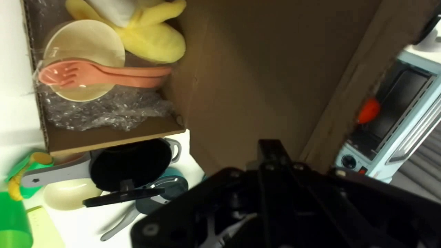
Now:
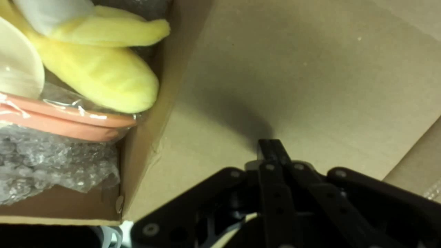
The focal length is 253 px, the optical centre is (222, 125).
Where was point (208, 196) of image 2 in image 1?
on the gripper
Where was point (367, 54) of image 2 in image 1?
out of view
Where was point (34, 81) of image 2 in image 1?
[120, 56]
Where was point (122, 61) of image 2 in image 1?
[165, 30]
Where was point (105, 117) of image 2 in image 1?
[158, 69]
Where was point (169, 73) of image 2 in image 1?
[192, 30]
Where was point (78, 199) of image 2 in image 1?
[158, 123]
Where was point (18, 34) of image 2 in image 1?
[111, 30]
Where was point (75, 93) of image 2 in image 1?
[140, 58]
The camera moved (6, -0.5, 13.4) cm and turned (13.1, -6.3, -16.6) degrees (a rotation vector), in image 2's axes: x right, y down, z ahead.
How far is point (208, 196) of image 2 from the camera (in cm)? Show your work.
Match in image 1: it moves with the camera, so can't triangulate
Depth by eye: about 10.4 cm
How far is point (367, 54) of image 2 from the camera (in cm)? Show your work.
Match in image 1: out of view, so can't triangulate
Depth by eye: about 15.1 cm
